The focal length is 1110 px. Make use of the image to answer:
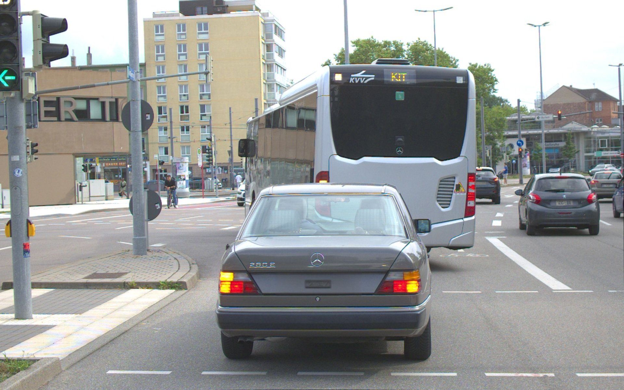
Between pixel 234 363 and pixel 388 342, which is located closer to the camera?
pixel 388 342

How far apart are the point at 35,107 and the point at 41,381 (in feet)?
133

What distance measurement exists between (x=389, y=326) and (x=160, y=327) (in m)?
4.15

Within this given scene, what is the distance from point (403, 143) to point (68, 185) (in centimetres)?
4772

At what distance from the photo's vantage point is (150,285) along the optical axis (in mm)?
14533

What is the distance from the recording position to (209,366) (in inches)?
352

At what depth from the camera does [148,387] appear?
812cm

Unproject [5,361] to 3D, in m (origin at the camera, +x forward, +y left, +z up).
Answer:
(9.16, 2.50, -1.39)

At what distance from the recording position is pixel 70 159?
204 ft

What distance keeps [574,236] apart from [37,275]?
13429 mm

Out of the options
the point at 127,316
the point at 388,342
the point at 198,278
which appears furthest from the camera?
the point at 198,278

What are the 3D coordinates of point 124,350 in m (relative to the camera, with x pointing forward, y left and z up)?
(9.88, 1.64, -1.41)

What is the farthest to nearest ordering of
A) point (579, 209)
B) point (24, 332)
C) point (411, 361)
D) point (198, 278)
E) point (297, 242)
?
point (579, 209) → point (198, 278) → point (24, 332) → point (411, 361) → point (297, 242)

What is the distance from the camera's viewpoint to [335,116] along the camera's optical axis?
16602 millimetres

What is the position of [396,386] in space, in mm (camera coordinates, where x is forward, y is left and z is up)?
(8061, -624, -1404)

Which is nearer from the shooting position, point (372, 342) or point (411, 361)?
point (372, 342)

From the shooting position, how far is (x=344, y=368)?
8.69m

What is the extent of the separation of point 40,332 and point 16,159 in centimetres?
5089

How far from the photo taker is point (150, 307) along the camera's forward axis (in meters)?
12.8

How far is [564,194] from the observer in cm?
2536

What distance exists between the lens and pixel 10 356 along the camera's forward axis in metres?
9.53

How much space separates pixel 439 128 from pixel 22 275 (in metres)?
6.86

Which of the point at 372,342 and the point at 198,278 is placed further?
the point at 198,278
